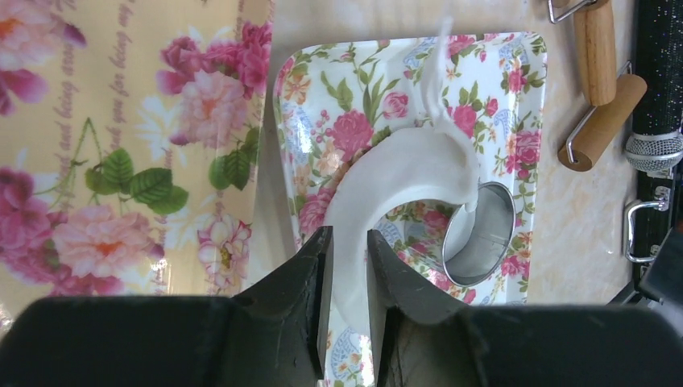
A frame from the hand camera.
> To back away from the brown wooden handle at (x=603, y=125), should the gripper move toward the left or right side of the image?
Left.
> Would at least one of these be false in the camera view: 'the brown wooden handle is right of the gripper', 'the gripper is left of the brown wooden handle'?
No.
